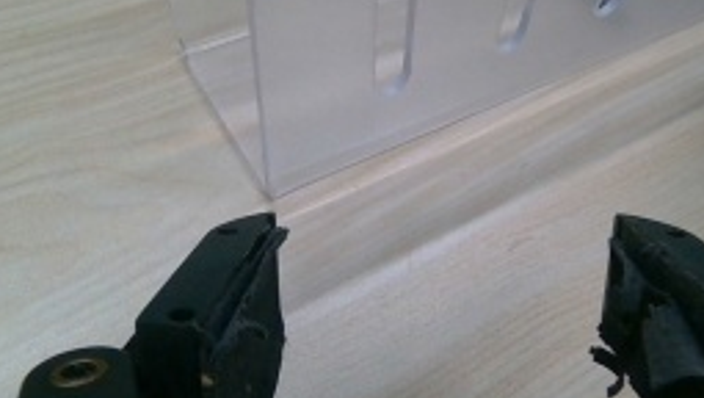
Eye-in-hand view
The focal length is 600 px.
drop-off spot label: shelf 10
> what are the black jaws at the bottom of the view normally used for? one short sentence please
they're used to grip and pick things up.
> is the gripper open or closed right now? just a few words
it's open
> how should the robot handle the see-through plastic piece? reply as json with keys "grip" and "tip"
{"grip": "gentle", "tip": "hold it by an edge and avoid scratching the clear surface"}
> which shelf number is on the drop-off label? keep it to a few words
shelf 10
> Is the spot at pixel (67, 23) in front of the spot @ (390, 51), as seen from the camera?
no
